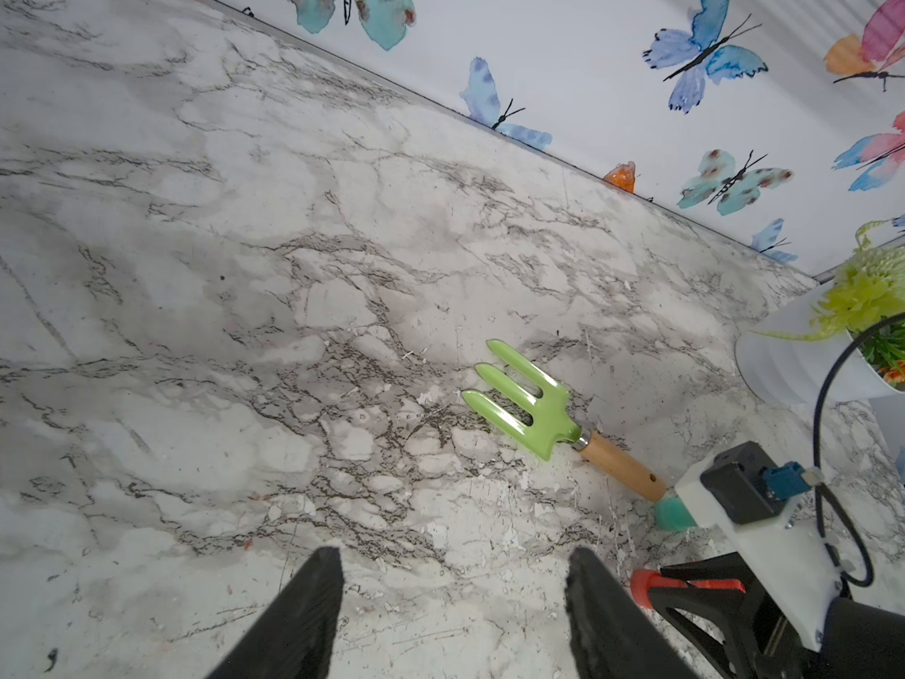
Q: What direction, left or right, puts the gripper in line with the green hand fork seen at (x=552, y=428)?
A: Right.
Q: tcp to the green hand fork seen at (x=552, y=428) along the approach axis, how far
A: Around 7.8 inches.
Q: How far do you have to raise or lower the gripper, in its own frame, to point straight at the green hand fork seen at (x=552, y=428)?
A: 4.6 inches down.
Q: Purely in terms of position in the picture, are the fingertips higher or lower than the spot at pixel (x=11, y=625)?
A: Higher.
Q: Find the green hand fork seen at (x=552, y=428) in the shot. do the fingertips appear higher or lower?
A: Lower.
